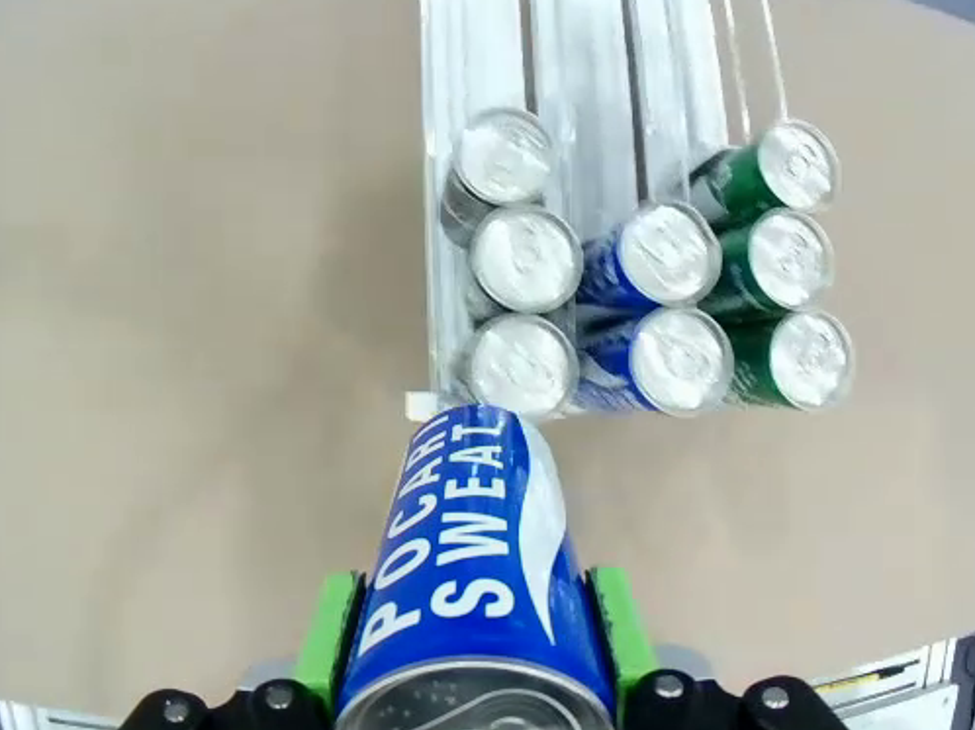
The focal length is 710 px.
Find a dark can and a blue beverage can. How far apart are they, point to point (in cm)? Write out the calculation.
Dark can: pixel (795, 359), depth ≈ 33.2 cm
Blue beverage can: pixel (664, 361), depth ≈ 32.2 cm
Gap in the image plane ≈ 7.3 cm
Depth gap = 33.2 - 32.2 = 1.0 cm
Total distance = √(gap in the image plane² + depth gap²) = √(7.3² + 1.0²) = 7.4 cm
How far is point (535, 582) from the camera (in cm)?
12.2
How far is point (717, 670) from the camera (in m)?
0.477
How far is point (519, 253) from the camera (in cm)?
33.2
